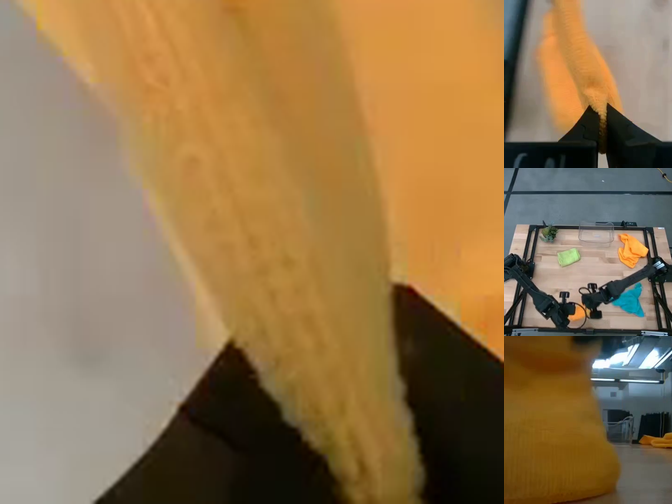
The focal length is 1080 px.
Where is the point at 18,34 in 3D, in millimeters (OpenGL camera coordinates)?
(-53, 49, -239)

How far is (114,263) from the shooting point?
9.39 inches

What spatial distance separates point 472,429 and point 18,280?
6.98 inches

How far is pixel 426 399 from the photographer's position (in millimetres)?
81

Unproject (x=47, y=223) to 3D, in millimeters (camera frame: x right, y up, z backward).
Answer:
(-45, 7, -239)

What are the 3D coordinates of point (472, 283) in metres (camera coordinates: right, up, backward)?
(0.046, -0.006, -0.227)

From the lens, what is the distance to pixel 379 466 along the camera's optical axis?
0.075 metres

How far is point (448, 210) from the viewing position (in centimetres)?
22.7

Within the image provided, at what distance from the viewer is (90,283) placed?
23.9cm

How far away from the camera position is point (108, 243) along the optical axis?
23.8cm

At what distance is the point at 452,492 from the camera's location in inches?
2.91

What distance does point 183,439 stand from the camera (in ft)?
0.238

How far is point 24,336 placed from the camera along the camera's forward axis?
23.9 centimetres

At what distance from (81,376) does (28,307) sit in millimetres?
19
